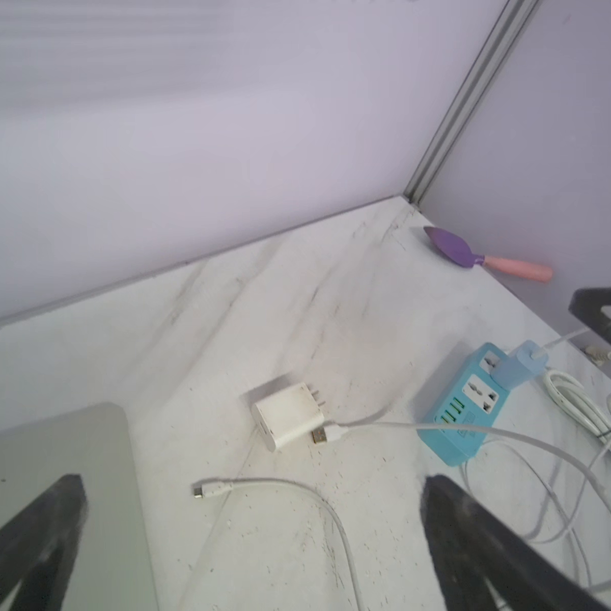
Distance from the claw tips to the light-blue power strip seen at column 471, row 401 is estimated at 385 mm.
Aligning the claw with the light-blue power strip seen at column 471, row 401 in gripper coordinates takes 241 mm right and 185 mm down.
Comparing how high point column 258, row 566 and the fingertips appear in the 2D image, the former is lower.
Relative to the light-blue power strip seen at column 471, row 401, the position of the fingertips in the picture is lower.
